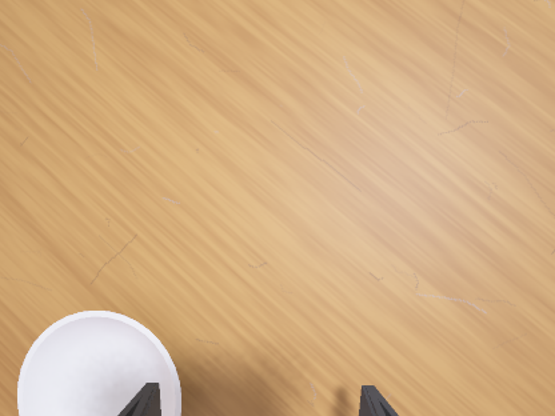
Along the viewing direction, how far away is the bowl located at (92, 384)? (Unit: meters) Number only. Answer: 0.212
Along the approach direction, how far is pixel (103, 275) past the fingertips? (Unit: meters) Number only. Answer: 0.068
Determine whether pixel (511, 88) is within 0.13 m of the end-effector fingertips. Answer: no
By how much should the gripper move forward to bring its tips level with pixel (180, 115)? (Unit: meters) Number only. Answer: 0.088
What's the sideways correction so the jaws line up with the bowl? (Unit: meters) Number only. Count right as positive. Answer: -0.087
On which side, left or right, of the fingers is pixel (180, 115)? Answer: left
